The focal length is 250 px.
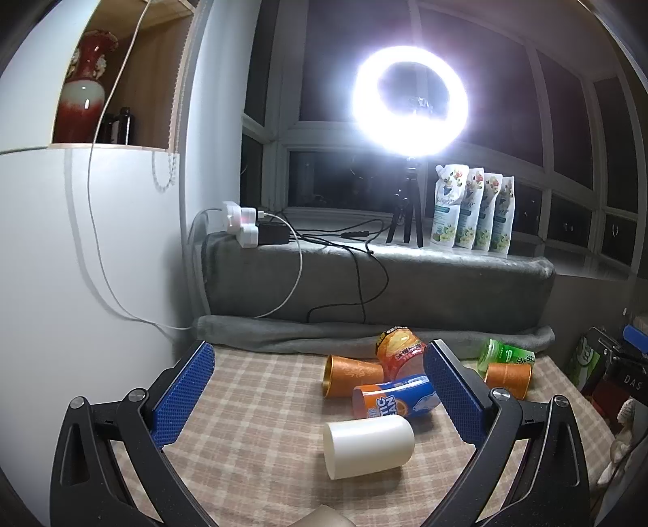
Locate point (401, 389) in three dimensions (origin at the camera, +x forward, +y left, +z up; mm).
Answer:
(293, -110, -159)

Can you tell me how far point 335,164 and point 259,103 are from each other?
1.571 ft

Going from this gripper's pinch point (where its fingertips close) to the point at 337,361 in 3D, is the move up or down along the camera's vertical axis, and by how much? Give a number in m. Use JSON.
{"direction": "down", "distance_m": 0.097}

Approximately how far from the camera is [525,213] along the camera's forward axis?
1063 millimetres

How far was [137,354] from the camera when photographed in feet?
1.096

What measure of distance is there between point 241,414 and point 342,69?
139.5cm

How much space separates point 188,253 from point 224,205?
0.133 m

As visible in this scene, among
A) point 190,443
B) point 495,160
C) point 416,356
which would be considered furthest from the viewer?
point 495,160

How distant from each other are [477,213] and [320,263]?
1.437 feet

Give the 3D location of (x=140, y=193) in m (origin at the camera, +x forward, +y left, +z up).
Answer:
(0.329, 0.302, 0.129)

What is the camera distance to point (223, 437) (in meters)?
0.257

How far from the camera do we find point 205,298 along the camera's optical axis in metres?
0.499

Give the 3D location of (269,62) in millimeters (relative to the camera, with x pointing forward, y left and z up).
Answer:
(916, 251, 1040)

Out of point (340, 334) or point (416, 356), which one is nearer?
point (416, 356)

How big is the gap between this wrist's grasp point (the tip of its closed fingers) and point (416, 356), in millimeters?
271

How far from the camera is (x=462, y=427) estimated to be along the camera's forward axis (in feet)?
0.208

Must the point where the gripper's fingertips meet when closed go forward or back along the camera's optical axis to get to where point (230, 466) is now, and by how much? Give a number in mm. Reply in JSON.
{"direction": "forward", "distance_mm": 85}

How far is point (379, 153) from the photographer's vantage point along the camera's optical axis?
1.062 m

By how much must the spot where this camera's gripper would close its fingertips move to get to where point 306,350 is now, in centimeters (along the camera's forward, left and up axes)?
(31.9, 2.4, -11.6)

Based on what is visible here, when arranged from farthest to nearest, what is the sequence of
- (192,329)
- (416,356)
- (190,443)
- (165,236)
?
(192,329) → (165,236) → (416,356) → (190,443)

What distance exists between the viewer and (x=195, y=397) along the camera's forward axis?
8.2 cm

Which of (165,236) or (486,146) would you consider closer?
(165,236)

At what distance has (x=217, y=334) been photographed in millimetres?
450

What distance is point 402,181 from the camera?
49.8cm

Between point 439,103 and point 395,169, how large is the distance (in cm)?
67.9

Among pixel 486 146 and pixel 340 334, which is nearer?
pixel 340 334

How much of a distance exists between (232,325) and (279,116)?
1016mm
